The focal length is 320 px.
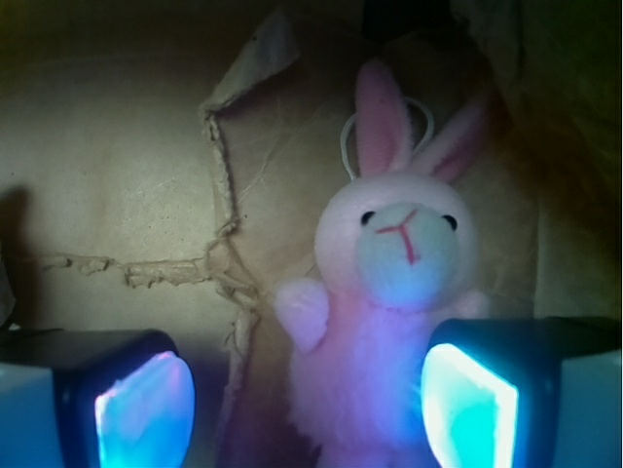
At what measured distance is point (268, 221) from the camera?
8.7 cm

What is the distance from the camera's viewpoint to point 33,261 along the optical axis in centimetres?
8.4

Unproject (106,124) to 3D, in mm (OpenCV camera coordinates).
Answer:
(-55, -33, 90)

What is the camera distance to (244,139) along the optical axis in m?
0.09

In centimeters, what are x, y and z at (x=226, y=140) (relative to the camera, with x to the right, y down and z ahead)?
(-1.9, -2.7, 8.8)

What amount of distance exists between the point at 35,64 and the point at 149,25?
0.04 meters

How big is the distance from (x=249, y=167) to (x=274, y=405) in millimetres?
62

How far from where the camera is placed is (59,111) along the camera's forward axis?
0.09 metres

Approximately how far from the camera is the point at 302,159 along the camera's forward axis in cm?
8.9

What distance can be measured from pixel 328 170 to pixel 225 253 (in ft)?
0.12

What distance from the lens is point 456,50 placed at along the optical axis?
0.09m

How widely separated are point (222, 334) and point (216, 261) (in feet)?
0.06

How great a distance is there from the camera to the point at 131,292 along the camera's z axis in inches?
3.33

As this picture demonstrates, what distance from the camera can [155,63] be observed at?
3.62 inches

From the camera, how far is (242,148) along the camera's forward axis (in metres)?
0.09

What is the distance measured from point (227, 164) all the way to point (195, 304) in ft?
0.13

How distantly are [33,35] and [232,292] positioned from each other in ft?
0.34

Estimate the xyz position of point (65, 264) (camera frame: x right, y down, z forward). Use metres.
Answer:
(-0.063, 0.007, 0.084)
